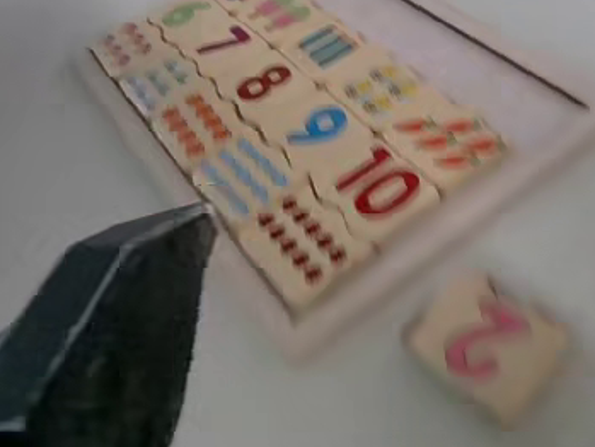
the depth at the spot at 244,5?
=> 29 centimetres
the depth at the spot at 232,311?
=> 19 centimetres
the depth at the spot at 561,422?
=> 14 centimetres
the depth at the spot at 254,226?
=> 21 centimetres
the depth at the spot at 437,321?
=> 17 centimetres
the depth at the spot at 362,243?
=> 19 centimetres
